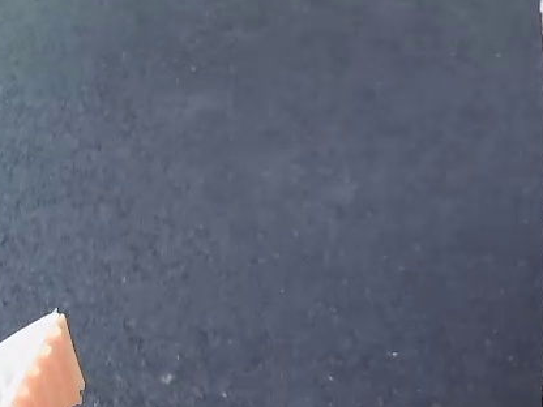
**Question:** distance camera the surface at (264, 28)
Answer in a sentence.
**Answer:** The surface at (264, 28) sits 38.3 centimeters from the camera.

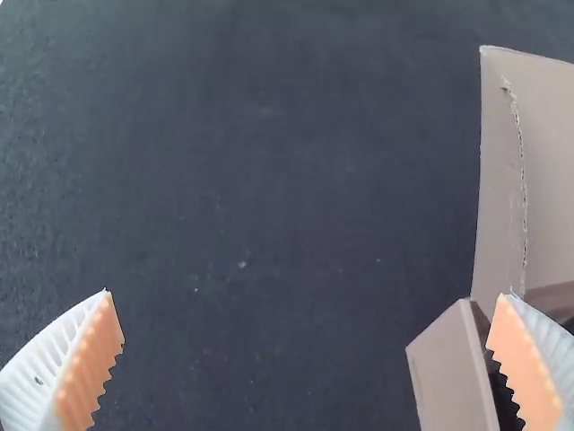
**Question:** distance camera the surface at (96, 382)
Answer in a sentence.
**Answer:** The surface at (96, 382) sits 10.7 centimeters from the camera.

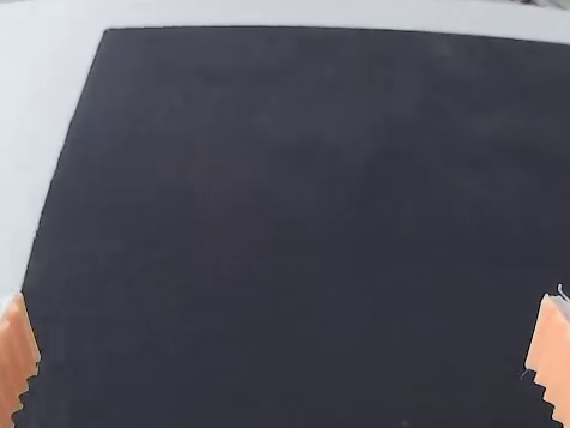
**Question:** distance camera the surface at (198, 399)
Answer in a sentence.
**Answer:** The surface at (198, 399) sits 44.0 centimeters from the camera.

